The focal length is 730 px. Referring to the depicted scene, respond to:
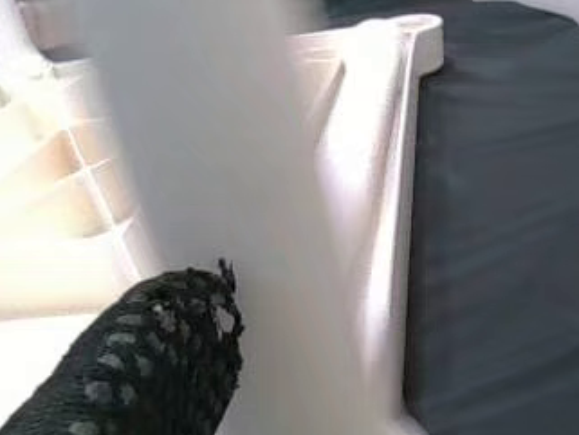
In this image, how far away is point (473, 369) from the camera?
282mm

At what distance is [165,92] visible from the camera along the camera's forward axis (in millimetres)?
103

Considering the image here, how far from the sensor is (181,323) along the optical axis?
0.085m

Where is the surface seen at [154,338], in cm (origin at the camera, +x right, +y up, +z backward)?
(-1.4, -1.3, -8.0)

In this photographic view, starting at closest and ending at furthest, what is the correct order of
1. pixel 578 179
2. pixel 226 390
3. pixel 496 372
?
pixel 226 390 → pixel 496 372 → pixel 578 179

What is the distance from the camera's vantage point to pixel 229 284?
0.353 ft

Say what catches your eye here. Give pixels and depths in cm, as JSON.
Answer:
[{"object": "leg", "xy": [222, 166], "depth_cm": 10.5}]

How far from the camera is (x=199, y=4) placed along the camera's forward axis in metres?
0.100

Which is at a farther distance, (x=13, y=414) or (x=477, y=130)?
(x=477, y=130)

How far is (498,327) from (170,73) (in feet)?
0.773

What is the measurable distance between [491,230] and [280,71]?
29.9cm

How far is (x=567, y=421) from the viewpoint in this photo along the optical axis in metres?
0.244

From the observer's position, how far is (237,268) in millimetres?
108

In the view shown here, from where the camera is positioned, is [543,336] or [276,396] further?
[543,336]

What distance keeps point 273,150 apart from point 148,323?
0.035m

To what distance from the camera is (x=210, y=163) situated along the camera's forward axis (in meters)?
0.105

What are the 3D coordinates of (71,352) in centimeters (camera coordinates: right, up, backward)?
(-2.1, -1.4, -7.6)
